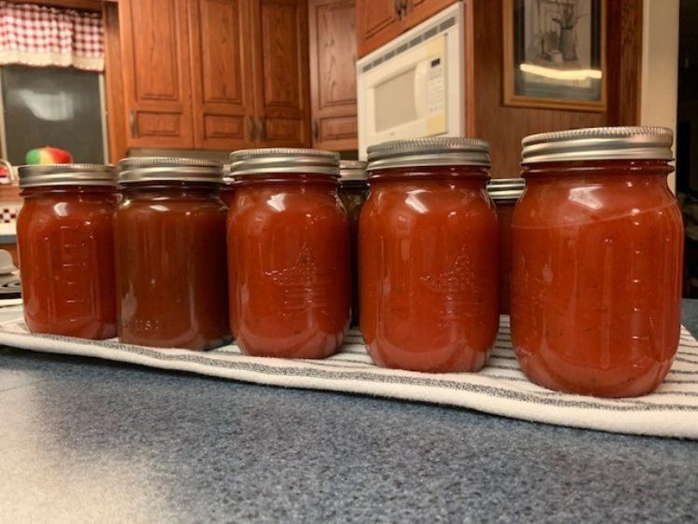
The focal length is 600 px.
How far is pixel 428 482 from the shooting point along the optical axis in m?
0.30

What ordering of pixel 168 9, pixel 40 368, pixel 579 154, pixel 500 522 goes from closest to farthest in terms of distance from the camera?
pixel 500 522, pixel 579 154, pixel 40 368, pixel 168 9

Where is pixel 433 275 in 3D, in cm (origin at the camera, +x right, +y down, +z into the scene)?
(7, 1, 47)

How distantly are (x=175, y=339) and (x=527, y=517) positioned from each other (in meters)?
0.41

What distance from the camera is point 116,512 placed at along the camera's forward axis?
0.27 metres

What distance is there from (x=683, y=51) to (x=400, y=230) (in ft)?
14.7

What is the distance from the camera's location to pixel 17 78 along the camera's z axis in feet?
10.7

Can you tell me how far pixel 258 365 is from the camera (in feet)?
1.69

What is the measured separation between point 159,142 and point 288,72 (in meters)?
0.83

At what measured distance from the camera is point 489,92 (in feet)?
5.93

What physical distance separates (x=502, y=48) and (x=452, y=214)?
4.95 ft

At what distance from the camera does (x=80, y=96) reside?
337 centimetres

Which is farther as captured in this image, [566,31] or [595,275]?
[566,31]

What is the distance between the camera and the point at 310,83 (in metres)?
3.40

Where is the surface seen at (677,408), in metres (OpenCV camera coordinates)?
(0.21, 0.09, 0.38)

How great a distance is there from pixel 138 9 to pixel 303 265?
295 cm

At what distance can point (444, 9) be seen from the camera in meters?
1.88

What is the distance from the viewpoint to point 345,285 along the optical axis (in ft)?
1.84

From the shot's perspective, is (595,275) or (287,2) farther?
(287,2)

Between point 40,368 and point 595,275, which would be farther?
point 40,368

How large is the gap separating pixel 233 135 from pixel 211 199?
2.74 meters

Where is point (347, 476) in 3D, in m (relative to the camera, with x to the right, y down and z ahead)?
(0.00, 0.11, 0.31)

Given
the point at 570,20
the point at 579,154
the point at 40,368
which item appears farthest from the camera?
the point at 570,20
